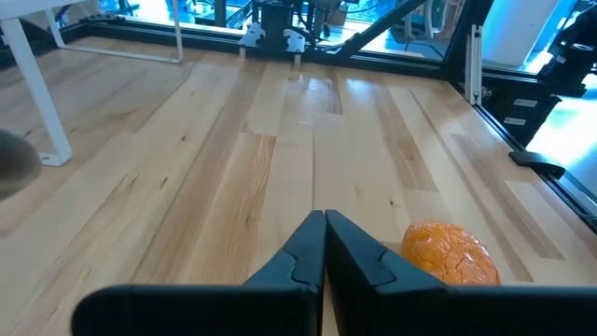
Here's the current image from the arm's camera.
<question>How far off is the point at <282, 95> from whoever took this picture? Give it in millimetres. Format: JSON</question>
<answer>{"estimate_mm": 460}</answer>
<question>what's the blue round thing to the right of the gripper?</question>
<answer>it's orange, not blue</answer>
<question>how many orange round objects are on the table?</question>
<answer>just one</answer>
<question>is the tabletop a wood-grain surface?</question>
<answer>Yes, it's light wood planks with visible grain.</answer>
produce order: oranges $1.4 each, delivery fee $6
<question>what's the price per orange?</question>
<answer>Oranges are $1.4 each.</answer>
